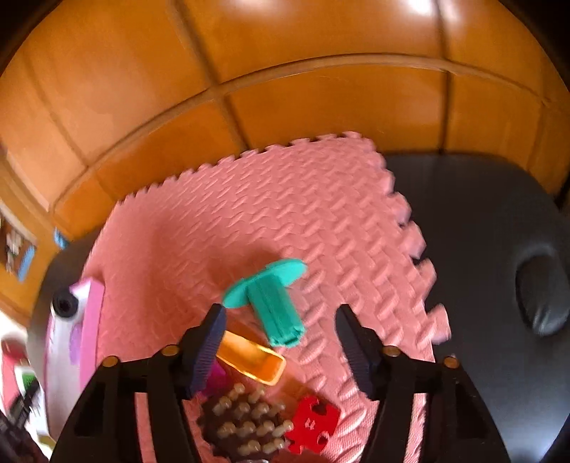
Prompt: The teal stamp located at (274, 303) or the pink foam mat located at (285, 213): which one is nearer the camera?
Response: the teal stamp

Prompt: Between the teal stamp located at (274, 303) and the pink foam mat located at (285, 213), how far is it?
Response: 0.123 m

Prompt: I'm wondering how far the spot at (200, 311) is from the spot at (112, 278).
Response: 0.205 m

